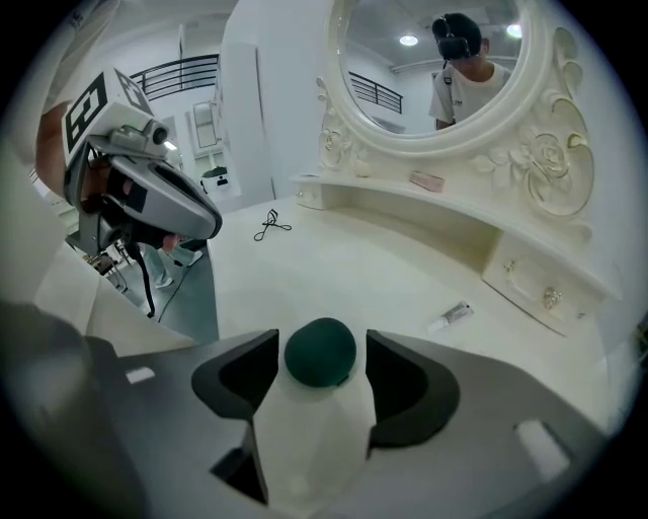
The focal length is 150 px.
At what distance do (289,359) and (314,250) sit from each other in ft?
0.563

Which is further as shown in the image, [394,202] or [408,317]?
[394,202]

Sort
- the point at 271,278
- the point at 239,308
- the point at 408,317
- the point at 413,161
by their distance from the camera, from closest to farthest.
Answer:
the point at 408,317 < the point at 239,308 < the point at 271,278 < the point at 413,161

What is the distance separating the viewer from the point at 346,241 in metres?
0.266

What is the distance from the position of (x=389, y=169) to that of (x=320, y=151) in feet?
0.896

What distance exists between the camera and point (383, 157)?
312 millimetres

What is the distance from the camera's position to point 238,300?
0.544 ft

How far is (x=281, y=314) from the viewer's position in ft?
0.485

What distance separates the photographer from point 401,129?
264mm

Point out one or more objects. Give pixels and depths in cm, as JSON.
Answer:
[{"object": "dark green cap", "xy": [321, 352], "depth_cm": 10.2}]

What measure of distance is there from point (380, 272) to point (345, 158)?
37.9 centimetres

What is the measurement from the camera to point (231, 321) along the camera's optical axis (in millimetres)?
141

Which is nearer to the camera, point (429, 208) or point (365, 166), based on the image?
point (429, 208)

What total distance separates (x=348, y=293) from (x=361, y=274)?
0.126 ft

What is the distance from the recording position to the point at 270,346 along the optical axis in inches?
3.19

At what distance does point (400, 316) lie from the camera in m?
0.134

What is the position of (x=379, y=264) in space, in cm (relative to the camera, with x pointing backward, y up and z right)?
(-20.6, -1.1, 8.2)

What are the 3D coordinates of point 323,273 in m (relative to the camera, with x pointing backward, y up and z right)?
(-0.199, -0.022, 0.004)
